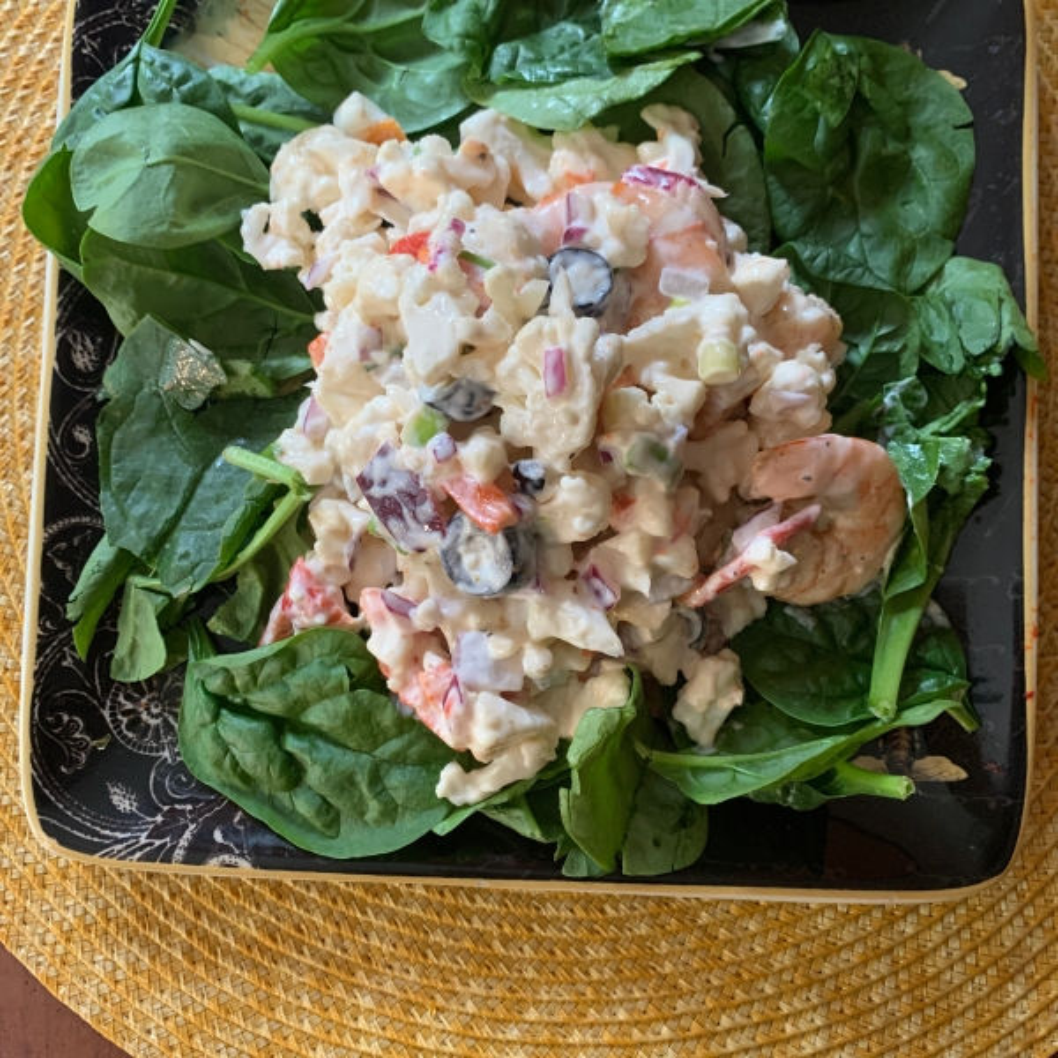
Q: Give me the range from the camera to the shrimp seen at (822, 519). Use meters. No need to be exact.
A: 0.34
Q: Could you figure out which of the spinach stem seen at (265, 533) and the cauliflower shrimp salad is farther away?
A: spinach stem
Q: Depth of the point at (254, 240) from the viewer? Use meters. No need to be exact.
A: 0.37
